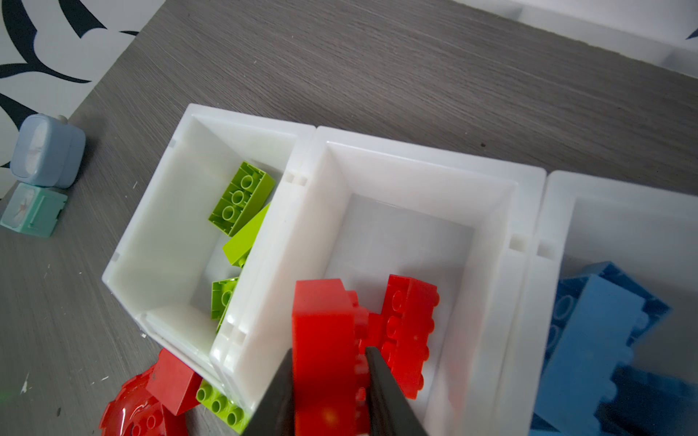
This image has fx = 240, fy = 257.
### the red lego @ column 175, row 382 how wide
Give it in centimetres.
roughly 4.5cm

### Quick check: how far is the red lego @ column 175, row 382 from the lime green brick @ column 245, row 194, in centimetres?
roughly 15.2cm

### What's the camera depth reading for the red lego @ column 175, row 382, in centimetres?
roughly 19.1cm

